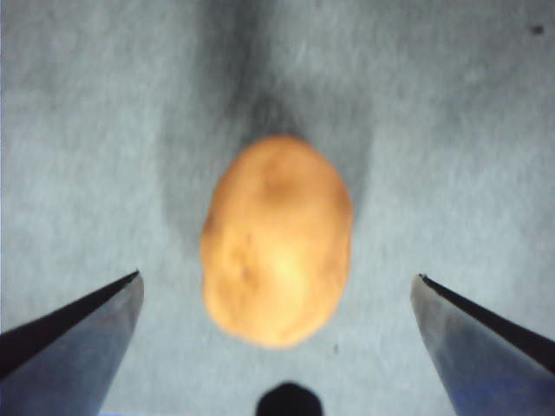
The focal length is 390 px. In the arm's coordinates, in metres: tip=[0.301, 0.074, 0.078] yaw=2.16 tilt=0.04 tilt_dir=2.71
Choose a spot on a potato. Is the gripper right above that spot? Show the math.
Potato: pixel (277, 251)
Going straight down, the gripper lands at: (283, 271)
Gap right in the picture ≈ -0.001 m
Gap up in the picture ≈ 0.007 m
Picture right, in the arm's axes = (cos(yaw), sin(yaw)) = (cos(2.16), sin(2.16)) = (-0.556, 0.831)
Picture up, in the arm's axes = (-sin(yaw), cos(yaw)) = (-0.831, -0.556)
Move = gap right × picture right + gap up × picture up = -0.001 × (-0.556, 0.831) + 0.007 × (-0.831, -0.556) = (-0.005, -0.005) m
New position = tip + move = (0.301, 0.074) + (-0.005, -0.005) = (0.296, 0.069) m
Distance to move = √((-0.005)² + (-0.005)²) = 0.007 m
Lined up (within 0.02 m)? 0.007 < 0.02, so yes
